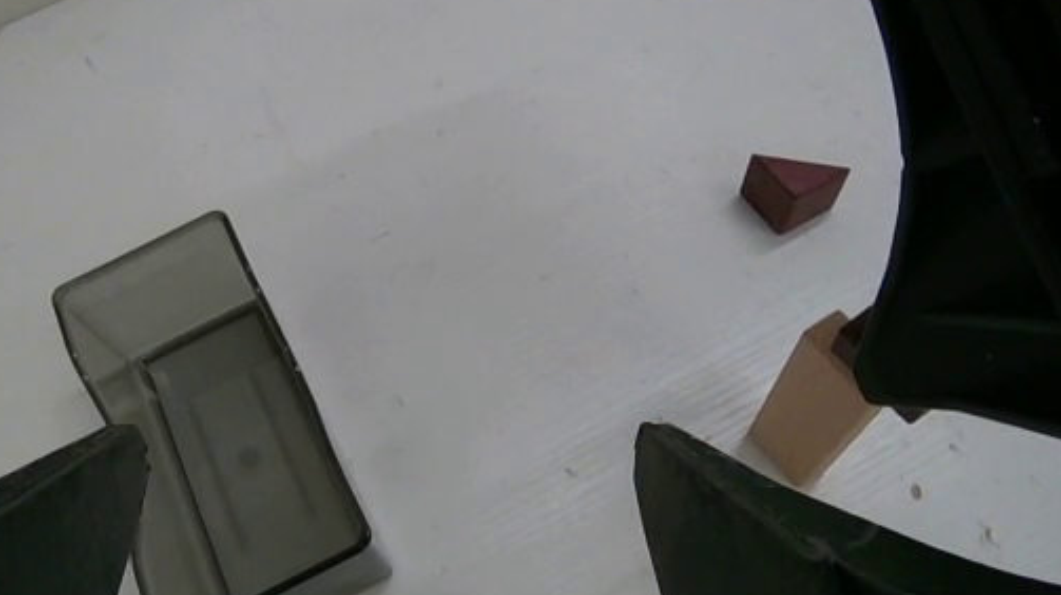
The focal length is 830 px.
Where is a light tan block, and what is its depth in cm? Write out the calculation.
Location: (815, 412)
Endpoints: (783, 368), (856, 434)
Apparent size = sqrt((856 - 783)**2 + (434 - 368)**2) = 98 px
Actual size ~ 3.1 cm
Depth = focal length * actual size / apparent size = 830 * 3.1 / 98 = 26.3 cm
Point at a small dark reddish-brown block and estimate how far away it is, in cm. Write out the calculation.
Location: (785, 190)
Endpoints: (741, 190), (835, 203)
Apparent size = sqrt((835 - 741)**2 + (203 - 190)**2) = 95 px
Actual size ~ 4.0 cm
Depth = focal length * actual size / apparent size = 830 * 4.0 / 95 = 34.9 cm
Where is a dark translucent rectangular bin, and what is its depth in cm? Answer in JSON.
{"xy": [256, 534], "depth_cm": 34.7}
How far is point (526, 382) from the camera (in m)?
0.36
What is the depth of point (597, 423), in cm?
34.6
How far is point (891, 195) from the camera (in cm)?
37.2
